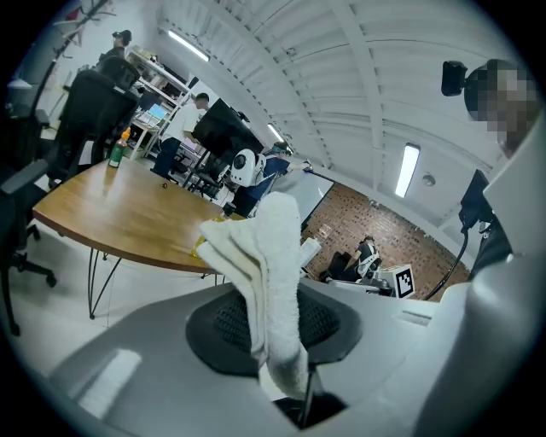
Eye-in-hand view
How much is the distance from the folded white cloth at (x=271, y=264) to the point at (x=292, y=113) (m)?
3.66

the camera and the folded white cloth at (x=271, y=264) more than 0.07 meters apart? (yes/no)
Yes

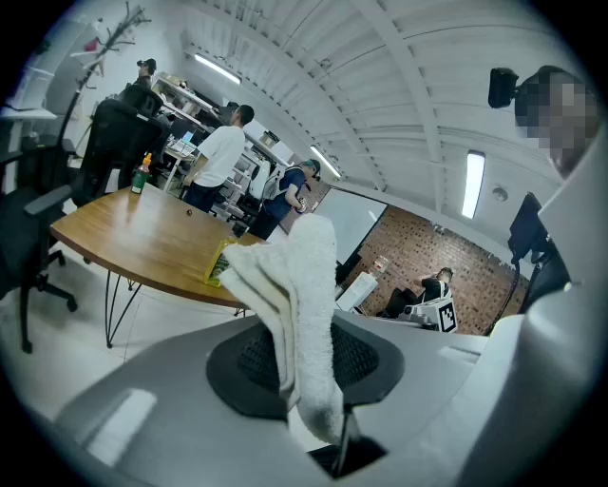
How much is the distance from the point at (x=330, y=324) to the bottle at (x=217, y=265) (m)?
0.36

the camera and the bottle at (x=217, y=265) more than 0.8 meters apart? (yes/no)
No

